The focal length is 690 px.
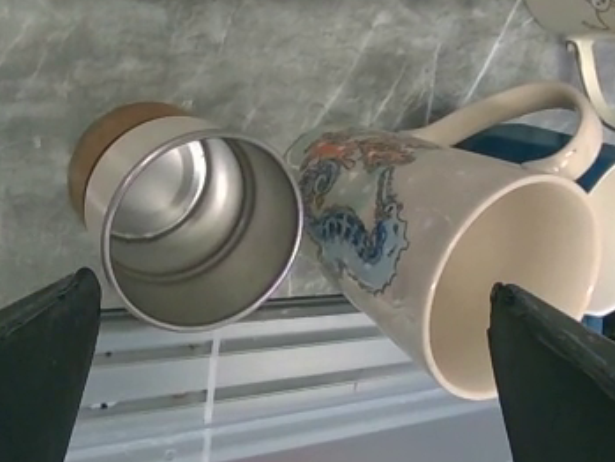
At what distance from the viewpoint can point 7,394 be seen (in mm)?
109

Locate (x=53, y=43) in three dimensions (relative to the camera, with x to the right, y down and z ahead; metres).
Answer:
(-0.103, -0.076, 0.279)

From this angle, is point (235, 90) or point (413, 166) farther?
point (235, 90)

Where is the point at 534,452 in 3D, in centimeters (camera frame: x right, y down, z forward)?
(3.9, 3.8, 11.9)

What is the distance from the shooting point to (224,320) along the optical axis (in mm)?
268

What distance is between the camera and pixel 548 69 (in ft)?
1.406

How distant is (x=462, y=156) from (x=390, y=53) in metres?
0.111

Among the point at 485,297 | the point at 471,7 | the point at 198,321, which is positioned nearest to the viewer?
the point at 198,321

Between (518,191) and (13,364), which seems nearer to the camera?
(13,364)

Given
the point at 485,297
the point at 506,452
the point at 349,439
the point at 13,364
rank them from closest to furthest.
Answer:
the point at 13,364, the point at 485,297, the point at 349,439, the point at 506,452

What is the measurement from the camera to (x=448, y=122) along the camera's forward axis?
33.1cm

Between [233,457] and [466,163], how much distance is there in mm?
231

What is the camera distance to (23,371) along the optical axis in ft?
0.375

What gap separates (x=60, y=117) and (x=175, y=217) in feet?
0.215

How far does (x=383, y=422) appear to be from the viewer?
1.499ft

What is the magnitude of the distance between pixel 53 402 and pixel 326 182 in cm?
19.9

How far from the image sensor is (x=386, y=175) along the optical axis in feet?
0.930

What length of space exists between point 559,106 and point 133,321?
0.223 meters

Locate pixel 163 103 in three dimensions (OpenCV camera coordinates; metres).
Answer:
(-0.065, -0.057, 0.310)

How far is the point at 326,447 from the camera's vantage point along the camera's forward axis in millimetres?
438

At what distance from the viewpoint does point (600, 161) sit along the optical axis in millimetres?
317

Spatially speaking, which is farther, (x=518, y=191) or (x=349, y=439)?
(x=349, y=439)

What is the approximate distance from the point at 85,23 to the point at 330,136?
123mm
